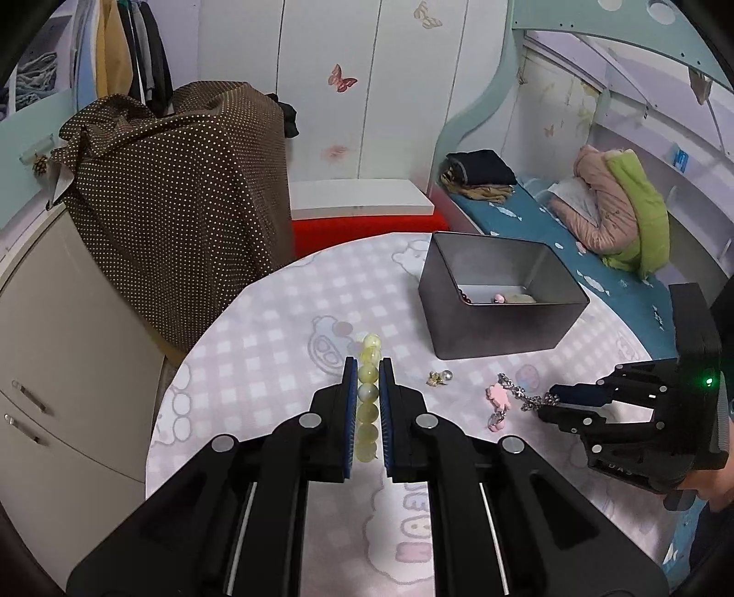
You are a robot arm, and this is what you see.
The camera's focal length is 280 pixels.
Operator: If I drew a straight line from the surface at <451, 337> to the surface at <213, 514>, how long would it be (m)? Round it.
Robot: They're about 0.20 metres apart.
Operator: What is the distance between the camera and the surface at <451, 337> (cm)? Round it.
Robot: 21 centimetres from the camera.
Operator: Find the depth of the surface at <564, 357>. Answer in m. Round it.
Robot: It's roughly 0.23 metres from the lens.
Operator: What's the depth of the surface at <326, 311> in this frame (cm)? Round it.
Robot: About 26 centimetres from the camera.
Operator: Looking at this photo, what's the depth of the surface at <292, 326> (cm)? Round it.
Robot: About 24 centimetres.
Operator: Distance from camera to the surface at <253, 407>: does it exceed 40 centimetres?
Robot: No
